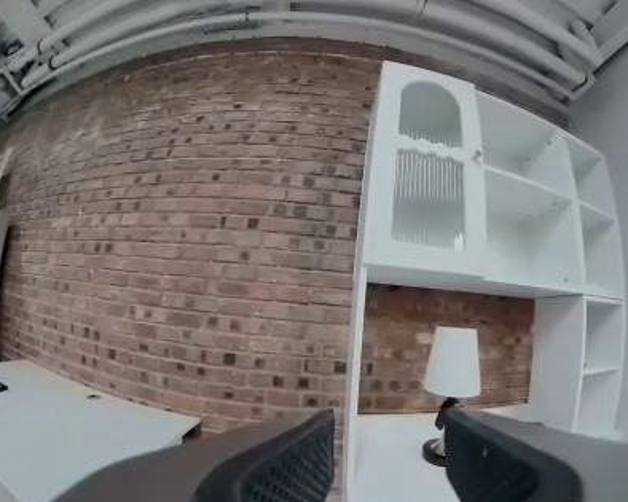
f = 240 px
### How far is the surface at (557, 411) from where the picture was taken? A rough figure will do.
Roughly 0.41 m.

### How far is the surface at (212, 102) from where the picture was taken? A rough figure will do.
Roughly 1.08 m.

### How far is the surface at (483, 470) from where the picture was taken? A rough figure will do.
Roughly 0.04 m.

### How far is the surface at (209, 319) from where the picture was taken? A rough figure will do.
Roughly 0.84 m.

### How far is the surface at (313, 352) from where the picture was taken? A rough figure will do.
Roughly 0.77 m.

### How far is the surface at (364, 456) from where the picture was taken? A rough figure will do.
Roughly 0.50 m.

### How far do you reckon the surface at (212, 102) is from the surface at (209, 319)? A rough figure will do.
Roughly 0.95 m.

### I want to know how far the surface at (445, 354) is from the camera. A rough figure will do.
Roughly 0.50 m.

